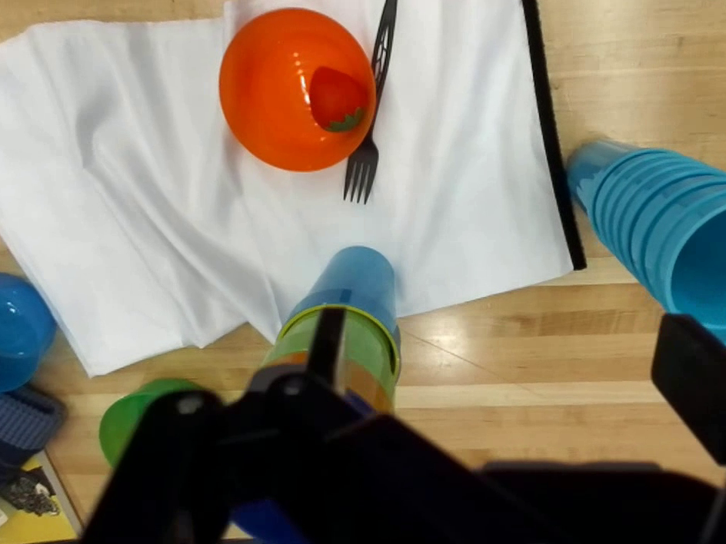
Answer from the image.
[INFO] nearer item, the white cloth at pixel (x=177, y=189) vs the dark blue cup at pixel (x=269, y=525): the dark blue cup
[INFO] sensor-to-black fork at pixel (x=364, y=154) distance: 19 inches
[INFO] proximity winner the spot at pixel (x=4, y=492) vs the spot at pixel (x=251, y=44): the spot at pixel (x=251, y=44)
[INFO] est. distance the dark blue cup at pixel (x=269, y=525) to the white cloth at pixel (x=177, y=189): 13 inches
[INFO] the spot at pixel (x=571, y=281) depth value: 20 inches
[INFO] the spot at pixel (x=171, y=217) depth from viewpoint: 20 inches
